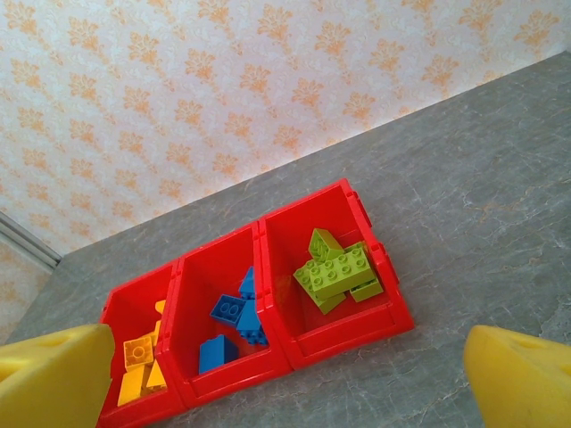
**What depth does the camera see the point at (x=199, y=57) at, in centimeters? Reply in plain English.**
The distance between the lens and the point at (x=199, y=57) is 57.8cm.

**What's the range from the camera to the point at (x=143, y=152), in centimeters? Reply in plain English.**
Measured from the camera, the point at (x=143, y=152) is 70.0cm away.

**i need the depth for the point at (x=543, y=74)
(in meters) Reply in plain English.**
The estimated depth of the point at (x=543, y=74) from the camera is 0.504m.

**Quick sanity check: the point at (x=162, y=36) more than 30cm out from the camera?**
Yes.

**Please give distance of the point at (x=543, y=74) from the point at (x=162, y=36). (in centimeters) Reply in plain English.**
Taking depth into account, the point at (x=543, y=74) and the point at (x=162, y=36) are 58.5cm apart.

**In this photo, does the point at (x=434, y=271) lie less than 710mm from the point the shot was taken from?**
Yes.

